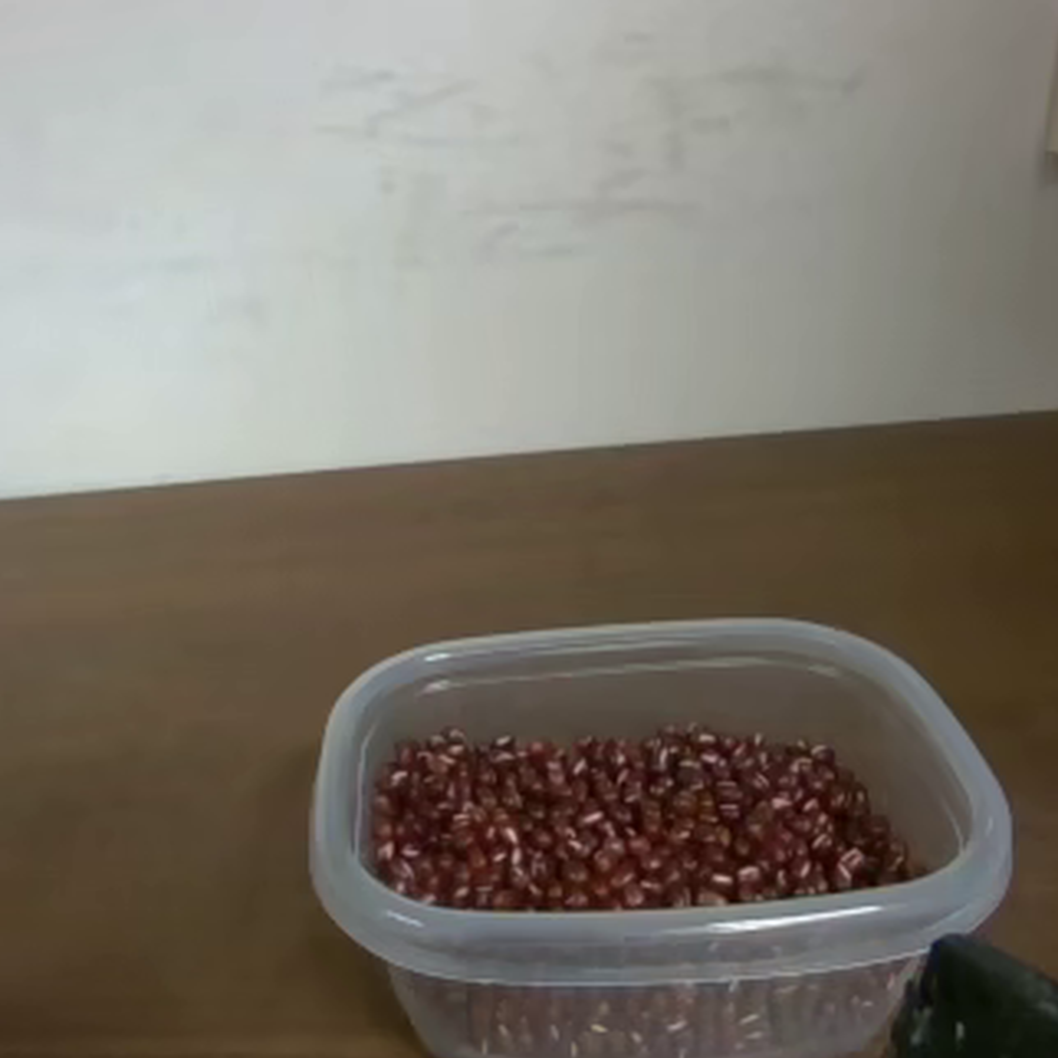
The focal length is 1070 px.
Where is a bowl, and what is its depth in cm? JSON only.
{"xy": [681, 990], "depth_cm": 23.6}
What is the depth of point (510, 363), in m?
0.596
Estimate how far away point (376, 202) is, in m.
0.554
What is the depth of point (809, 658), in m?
0.301
